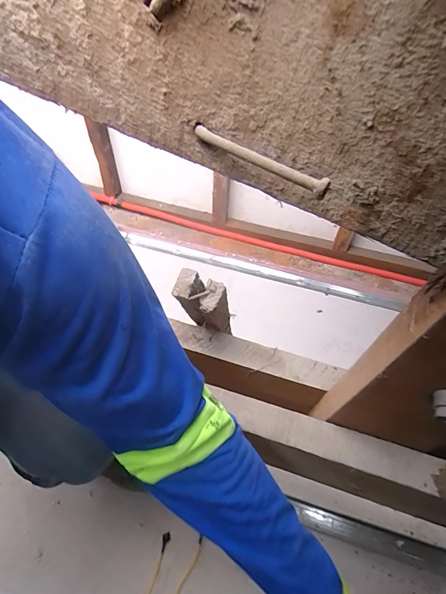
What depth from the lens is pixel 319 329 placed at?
1.118 m

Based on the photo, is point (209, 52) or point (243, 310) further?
point (243, 310)

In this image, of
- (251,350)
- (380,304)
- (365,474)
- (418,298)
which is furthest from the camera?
(380,304)

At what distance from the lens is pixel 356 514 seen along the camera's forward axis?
29.99 inches

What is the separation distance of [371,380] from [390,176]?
0.210 m

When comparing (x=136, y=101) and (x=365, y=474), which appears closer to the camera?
(x=136, y=101)

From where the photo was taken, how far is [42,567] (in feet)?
2.274

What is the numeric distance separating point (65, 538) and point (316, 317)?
0.884 m

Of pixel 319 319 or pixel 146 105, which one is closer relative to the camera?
pixel 146 105

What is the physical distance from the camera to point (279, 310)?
1162 millimetres

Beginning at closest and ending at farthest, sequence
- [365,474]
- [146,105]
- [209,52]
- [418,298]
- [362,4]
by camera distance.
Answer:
[362,4]
[209,52]
[146,105]
[418,298]
[365,474]

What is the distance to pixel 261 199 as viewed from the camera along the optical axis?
3.840 ft

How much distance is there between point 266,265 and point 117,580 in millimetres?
919

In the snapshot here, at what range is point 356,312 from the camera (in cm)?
113.0

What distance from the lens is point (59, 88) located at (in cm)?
18.0

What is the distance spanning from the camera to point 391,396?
32.6cm

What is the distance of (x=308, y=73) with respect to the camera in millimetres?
140

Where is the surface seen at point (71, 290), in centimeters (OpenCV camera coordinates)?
(-7.3, -0.3, 16.3)

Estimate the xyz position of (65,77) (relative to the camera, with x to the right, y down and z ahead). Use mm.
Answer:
(-81, -113, 175)

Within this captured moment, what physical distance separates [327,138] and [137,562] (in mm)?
860

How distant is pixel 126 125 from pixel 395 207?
148 mm

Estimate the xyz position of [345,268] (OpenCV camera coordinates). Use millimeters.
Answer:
(416, -98, 1153)

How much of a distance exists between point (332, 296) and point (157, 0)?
109.2 cm
